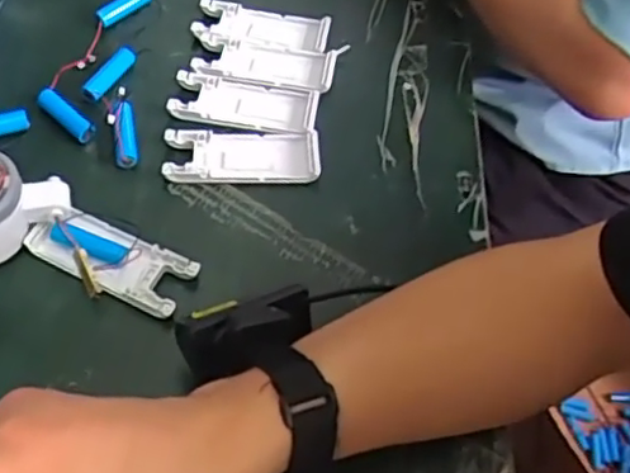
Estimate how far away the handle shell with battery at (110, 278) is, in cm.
45.7
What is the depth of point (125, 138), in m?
0.498
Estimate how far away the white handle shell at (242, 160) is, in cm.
50.7
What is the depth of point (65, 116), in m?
0.520
